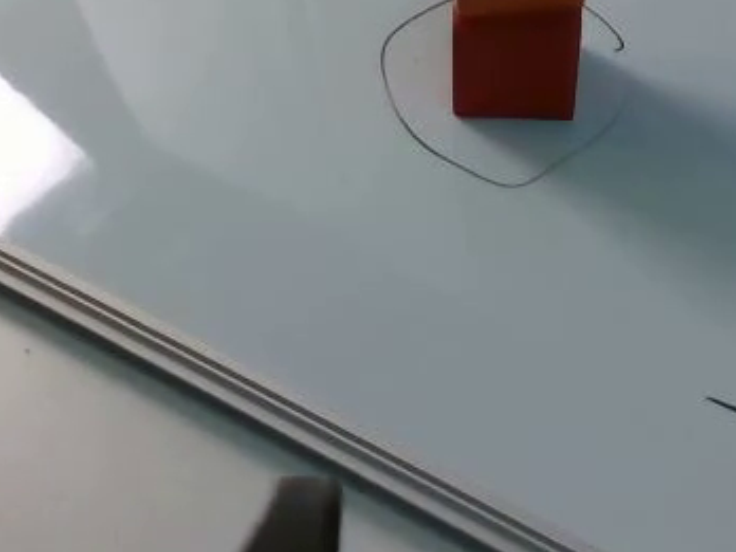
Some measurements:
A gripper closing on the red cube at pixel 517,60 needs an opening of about 0.049m.
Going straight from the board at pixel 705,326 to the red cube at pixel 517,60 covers 0.127m.
